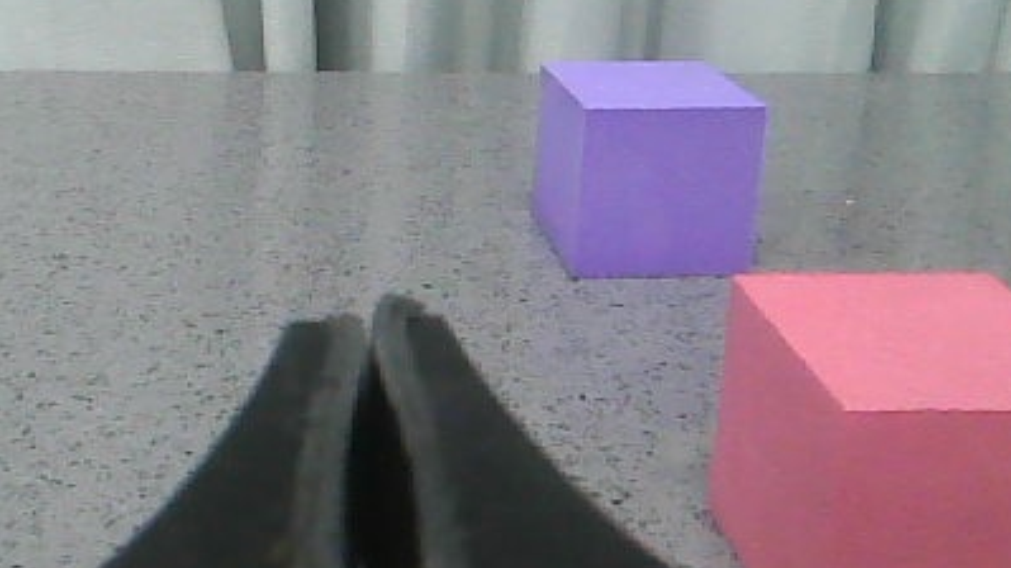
**Looking at the picture, what's the actual width of the purple cube at (652,166)? (Unit: mm)**
79 mm.

**Depth check: which is nearer the camera, the purple cube at (652,166) or the pink-red cube at (931,467)?**
The pink-red cube.

